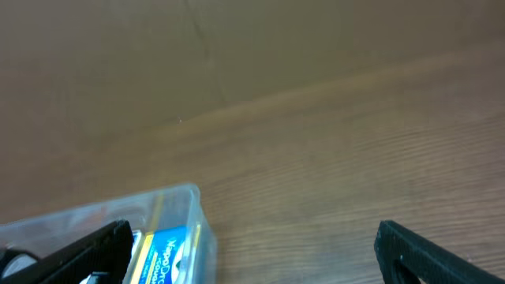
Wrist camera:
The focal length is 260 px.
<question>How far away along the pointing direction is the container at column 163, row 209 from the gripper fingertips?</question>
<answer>Projected onto the approach axis, the distance from the fingertips to the container at column 163, row 209 comes to 189mm.</answer>
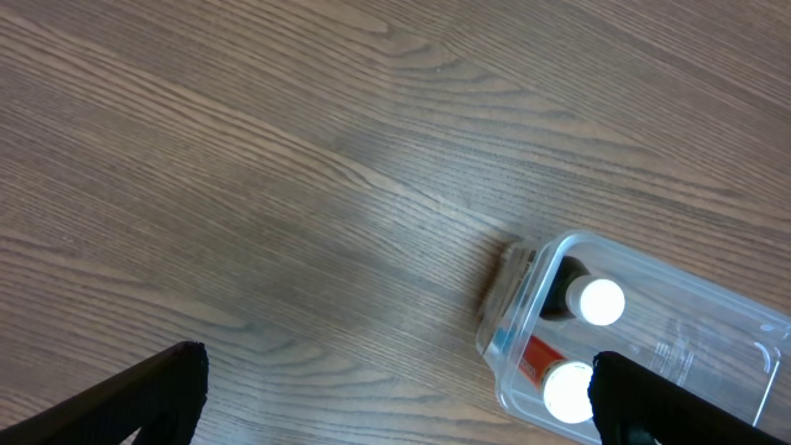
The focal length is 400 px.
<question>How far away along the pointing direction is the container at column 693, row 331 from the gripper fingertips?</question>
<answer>Projected onto the approach axis, the distance from the fingertips to the container at column 693, row 331 comes to 227mm.</answer>
